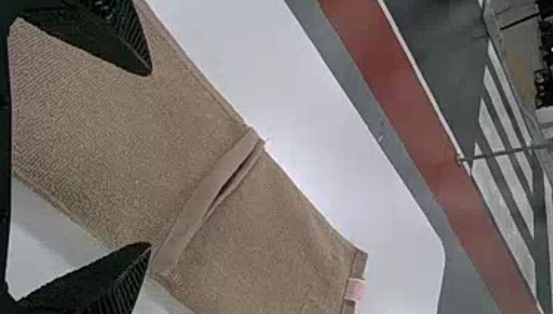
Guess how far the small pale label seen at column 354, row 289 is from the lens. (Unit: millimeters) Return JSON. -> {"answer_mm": 385}
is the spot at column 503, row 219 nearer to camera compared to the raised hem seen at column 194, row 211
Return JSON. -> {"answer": false}
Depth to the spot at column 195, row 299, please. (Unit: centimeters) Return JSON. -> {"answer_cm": 26.0}
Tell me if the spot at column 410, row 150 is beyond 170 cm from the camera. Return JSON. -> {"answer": true}
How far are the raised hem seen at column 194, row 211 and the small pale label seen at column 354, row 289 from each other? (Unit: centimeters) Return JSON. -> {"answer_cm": 22.8}
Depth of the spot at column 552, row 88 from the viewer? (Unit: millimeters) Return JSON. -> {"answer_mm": 6453}
